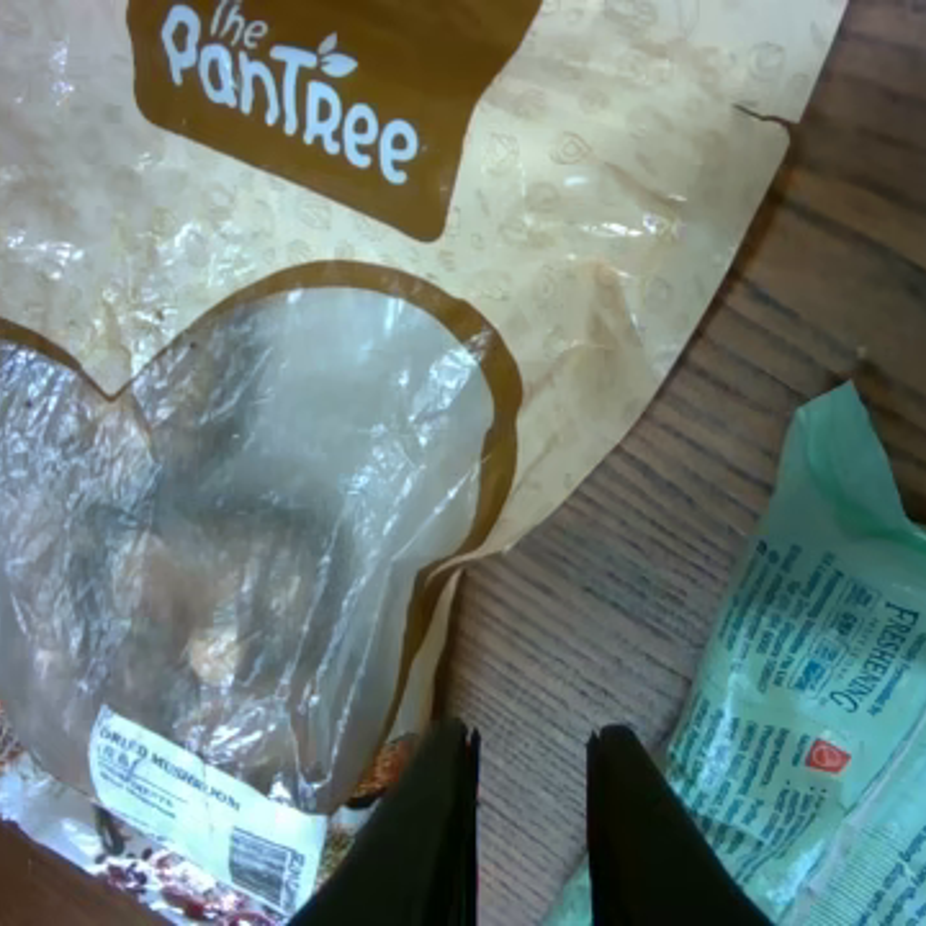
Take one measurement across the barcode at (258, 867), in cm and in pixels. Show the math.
True size ≈ 1.4 cm
Edge pixels: (231, 857), (298, 883)
Size in the image = √((298 − 231)² + (883 − 857)²) = 72 px
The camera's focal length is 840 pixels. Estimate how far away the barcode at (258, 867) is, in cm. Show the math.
Distance = focal length × true size / size in the image = 840 × 1.4 / 72 = 16.3 cm
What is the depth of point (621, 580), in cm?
15.2
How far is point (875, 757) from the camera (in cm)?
11.5
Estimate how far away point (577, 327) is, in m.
0.131
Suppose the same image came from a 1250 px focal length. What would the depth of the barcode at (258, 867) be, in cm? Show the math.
Distance = focal length × true size / size in the image = 1250 × 1.4 / 72 = 24.3 cm
